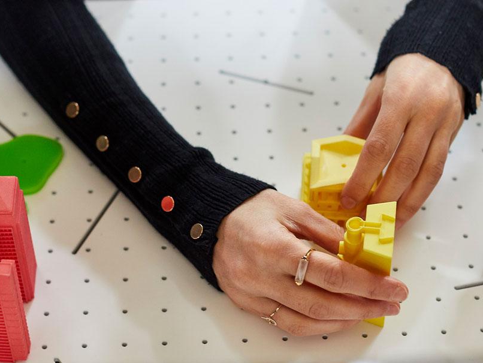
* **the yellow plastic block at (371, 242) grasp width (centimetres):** 4.3
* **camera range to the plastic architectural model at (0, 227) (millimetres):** 1113
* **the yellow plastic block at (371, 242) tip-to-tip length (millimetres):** 96
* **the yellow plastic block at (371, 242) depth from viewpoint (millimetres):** 1064
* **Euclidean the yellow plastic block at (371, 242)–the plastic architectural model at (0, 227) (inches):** 12.5
